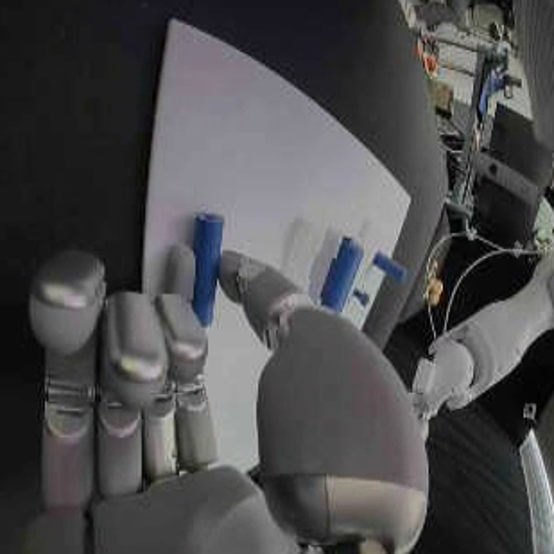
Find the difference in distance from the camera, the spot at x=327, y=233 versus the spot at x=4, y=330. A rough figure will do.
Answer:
~16 centimetres
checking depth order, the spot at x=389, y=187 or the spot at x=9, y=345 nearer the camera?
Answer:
the spot at x=9, y=345
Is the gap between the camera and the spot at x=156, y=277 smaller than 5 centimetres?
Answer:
no
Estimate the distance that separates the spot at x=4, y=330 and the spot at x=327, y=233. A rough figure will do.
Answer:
~23 centimetres
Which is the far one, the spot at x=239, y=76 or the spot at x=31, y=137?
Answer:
the spot at x=239, y=76
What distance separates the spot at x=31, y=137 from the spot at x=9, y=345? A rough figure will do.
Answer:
~8 centimetres
